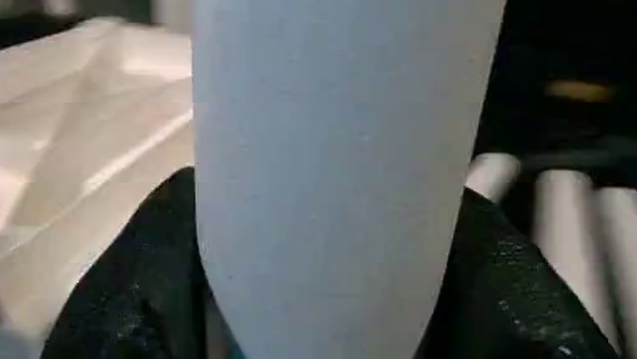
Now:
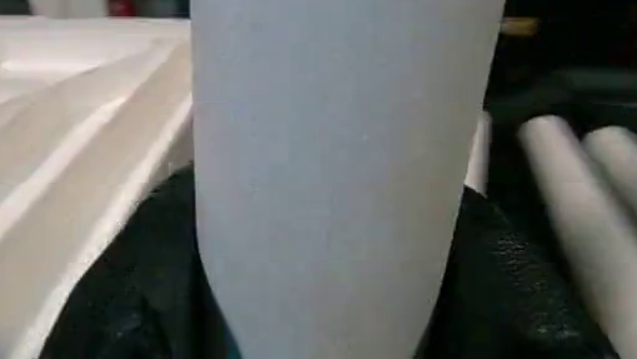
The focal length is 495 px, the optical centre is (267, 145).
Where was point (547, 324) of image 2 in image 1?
on the gripper
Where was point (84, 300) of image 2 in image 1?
on the gripper
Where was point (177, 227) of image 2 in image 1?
on the gripper
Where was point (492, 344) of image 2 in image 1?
on the gripper
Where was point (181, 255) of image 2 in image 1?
on the gripper
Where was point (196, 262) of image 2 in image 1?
on the gripper
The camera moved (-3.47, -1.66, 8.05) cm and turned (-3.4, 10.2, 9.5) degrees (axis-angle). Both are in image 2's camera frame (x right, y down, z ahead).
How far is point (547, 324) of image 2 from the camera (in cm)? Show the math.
Match in image 1: it moves with the camera, so can't triangulate
Depth by eye ≈ 6.0 cm
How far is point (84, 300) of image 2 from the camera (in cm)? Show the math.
Match in image 1: it moves with the camera, so can't triangulate
Depth by eye ≈ 6.2 cm
